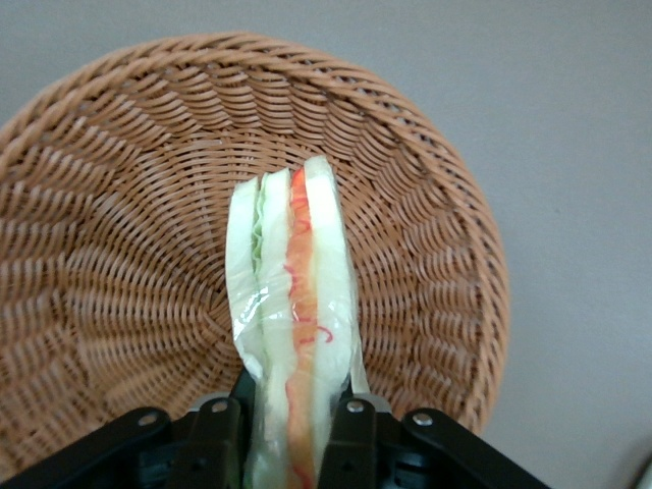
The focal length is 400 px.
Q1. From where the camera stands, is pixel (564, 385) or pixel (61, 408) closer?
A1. Pixel (61, 408)

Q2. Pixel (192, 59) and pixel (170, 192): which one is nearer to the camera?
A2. Pixel (192, 59)

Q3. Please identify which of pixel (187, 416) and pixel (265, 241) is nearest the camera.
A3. Pixel (187, 416)

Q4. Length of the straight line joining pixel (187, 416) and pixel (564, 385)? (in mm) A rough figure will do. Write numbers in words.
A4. Two hundred sixty-nine millimetres

